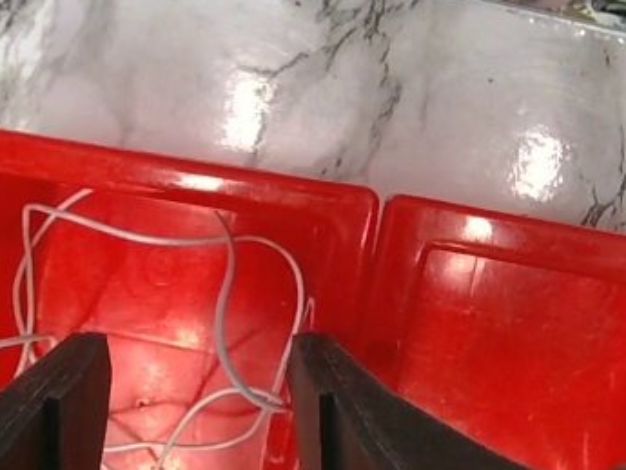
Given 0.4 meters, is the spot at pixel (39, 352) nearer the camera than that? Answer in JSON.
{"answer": true}
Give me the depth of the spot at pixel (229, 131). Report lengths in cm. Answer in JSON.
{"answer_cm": 23.4}
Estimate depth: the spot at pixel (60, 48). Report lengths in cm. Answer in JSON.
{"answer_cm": 23.3}
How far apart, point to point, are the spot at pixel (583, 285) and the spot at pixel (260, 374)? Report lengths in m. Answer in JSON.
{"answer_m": 0.107}
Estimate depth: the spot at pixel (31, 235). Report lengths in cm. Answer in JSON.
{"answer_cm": 23.1}
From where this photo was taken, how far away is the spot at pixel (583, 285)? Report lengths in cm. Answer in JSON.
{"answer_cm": 23.5}
